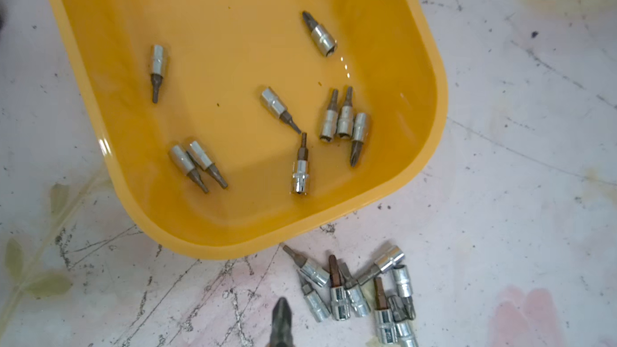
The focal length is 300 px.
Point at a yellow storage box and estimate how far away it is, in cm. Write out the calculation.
Location: (438, 87)
Edges: (90, 119), (419, 5)
Apparent size = √((419 - 90)² + (119 - 5)²) = 348 px
Physical size ≈ 16.3 cm
Distance from the camera = focal length × physical size / apparent size = 300 × 16.3 / 348 = 14.1 cm
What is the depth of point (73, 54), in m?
0.14
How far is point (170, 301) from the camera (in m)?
0.20
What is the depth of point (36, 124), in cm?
20.0
